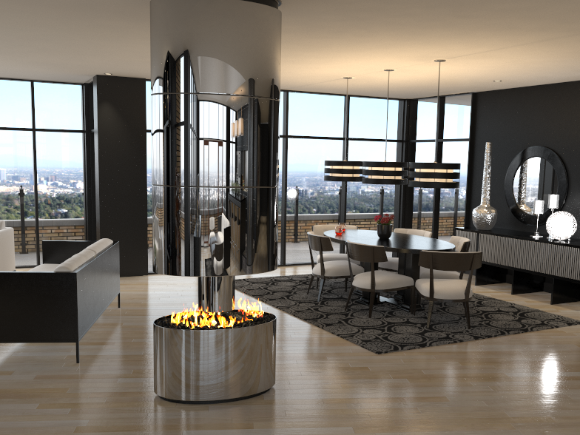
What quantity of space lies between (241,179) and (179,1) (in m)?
1.17

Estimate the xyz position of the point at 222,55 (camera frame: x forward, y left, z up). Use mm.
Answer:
(4223, 430, 1024)

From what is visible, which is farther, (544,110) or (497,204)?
(497,204)

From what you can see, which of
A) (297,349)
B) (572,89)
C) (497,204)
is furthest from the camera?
(497,204)

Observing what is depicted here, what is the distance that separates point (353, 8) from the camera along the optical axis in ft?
15.4

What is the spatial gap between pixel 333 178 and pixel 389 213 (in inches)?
122

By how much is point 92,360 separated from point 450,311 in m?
3.97

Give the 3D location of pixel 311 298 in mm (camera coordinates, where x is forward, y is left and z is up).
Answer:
(7861, -264, -982)

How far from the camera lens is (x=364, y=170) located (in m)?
7.70

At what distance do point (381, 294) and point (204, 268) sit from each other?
168 inches

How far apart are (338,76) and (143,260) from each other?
12.1 ft

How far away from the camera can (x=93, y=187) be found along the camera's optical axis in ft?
32.6

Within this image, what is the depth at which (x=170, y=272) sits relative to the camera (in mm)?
4343

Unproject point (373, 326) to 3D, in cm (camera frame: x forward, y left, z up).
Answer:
(656, -85, -111)

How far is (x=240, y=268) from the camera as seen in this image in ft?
14.4

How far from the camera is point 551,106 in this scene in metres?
8.57

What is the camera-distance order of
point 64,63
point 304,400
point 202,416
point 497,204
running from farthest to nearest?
point 497,204
point 64,63
point 304,400
point 202,416

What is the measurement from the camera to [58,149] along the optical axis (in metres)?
9.87

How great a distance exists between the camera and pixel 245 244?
4396 millimetres

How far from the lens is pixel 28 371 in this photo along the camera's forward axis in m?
5.06

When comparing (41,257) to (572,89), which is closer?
(572,89)

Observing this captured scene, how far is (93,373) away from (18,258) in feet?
17.6

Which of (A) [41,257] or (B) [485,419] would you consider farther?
(A) [41,257]
